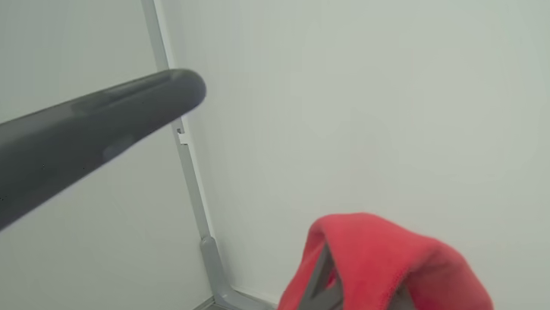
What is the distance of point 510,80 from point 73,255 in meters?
0.816

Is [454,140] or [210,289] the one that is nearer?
[454,140]

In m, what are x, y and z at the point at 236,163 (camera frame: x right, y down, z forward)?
(-0.086, 0.022, 0.892)

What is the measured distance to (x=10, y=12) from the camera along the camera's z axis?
700 millimetres

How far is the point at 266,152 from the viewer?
82.1 cm

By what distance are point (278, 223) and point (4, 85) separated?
0.530 metres

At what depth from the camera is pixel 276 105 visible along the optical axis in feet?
2.523

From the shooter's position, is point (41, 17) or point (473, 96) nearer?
point (473, 96)

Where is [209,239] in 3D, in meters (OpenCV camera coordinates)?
(-0.167, 0.218, 0.984)

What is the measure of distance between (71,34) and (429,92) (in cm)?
63.2

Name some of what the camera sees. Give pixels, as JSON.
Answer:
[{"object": "red fabric", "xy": [395, 267]}]

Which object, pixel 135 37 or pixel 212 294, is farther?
pixel 212 294

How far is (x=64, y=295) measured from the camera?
76.5 centimetres

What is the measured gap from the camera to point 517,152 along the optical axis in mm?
489

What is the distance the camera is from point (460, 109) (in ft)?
1.743

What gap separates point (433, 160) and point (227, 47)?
0.469 metres

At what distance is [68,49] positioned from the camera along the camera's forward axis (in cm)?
76.5

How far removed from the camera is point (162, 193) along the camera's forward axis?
2.975 ft
